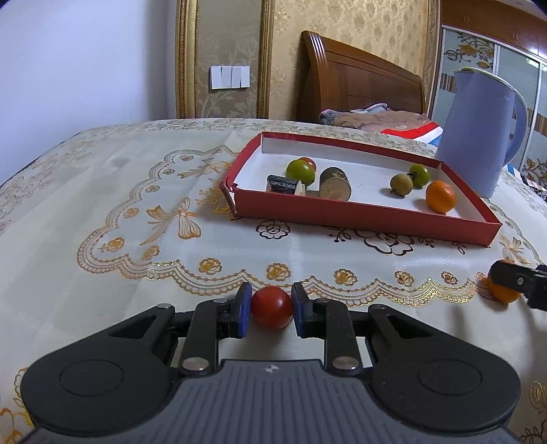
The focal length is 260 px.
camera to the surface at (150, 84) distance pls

752 mm

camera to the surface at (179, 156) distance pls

388 mm

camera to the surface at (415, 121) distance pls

1433 mm

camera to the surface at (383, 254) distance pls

220 mm

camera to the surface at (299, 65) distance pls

1086 mm

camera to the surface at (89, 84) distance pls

592 mm

